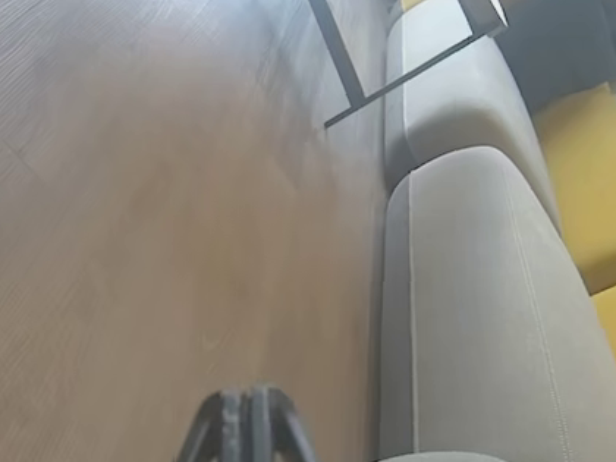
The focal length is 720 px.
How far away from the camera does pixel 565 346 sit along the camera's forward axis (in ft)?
3.964

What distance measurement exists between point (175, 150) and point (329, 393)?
45.2cm

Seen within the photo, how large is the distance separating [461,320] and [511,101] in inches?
44.90

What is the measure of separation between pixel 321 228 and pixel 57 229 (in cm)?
71.6

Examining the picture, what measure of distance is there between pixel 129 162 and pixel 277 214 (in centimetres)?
37.4

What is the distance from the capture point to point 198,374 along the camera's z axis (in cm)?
87.7

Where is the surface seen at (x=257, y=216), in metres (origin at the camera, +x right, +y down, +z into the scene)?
(-0.088, -0.024, 1.220)

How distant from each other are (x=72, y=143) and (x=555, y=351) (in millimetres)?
780

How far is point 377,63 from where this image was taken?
2423mm

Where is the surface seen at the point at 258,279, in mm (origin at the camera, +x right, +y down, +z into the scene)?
(-79, 75, 1118)

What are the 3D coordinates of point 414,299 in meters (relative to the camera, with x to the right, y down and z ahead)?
(0.196, 0.130, 1.359)

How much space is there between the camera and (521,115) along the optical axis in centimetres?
222.2

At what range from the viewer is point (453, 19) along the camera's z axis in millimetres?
2428

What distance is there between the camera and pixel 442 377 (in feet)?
3.793

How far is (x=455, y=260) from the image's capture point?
1.396 metres

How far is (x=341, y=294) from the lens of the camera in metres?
1.369

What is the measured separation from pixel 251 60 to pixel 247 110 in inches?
7.25

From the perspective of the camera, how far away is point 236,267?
1079 mm
